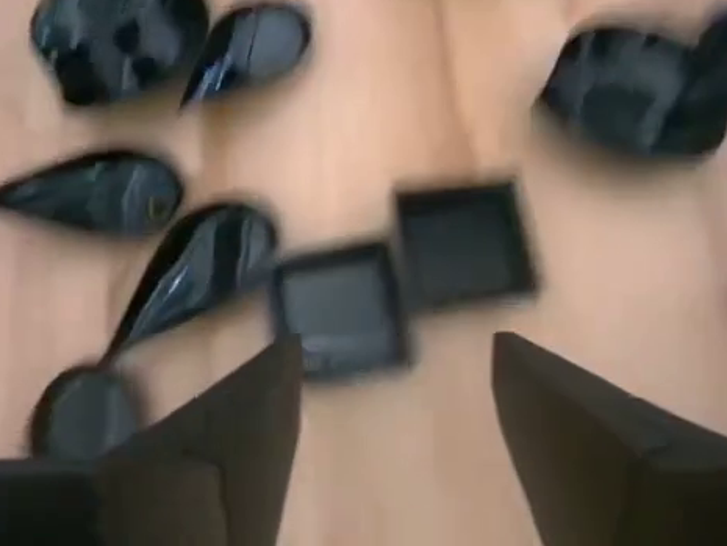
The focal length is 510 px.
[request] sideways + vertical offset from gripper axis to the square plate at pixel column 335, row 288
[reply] 2.0 centimeters to the left / 3.6 centimeters down
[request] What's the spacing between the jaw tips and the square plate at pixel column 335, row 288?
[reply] 12.7 centimeters
